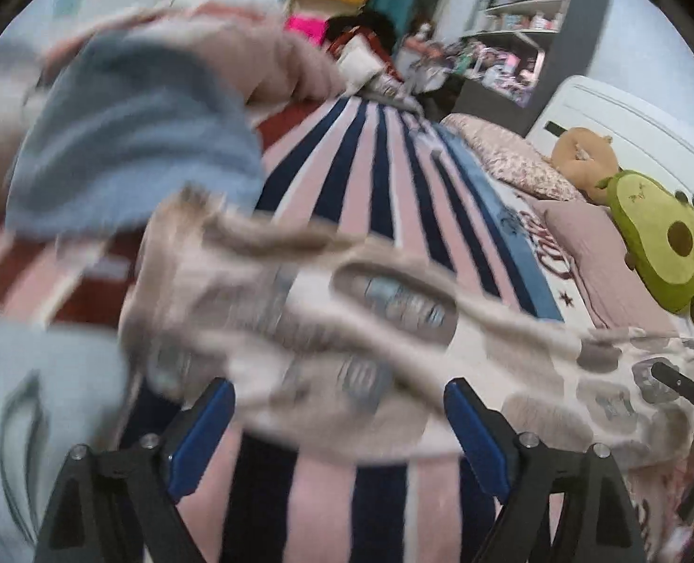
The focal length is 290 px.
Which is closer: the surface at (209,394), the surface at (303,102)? The surface at (209,394).
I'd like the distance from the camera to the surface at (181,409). Roughly 135 millimetres.
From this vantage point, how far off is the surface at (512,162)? Roughly 670 millimetres.
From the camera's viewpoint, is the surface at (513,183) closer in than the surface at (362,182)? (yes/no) No.
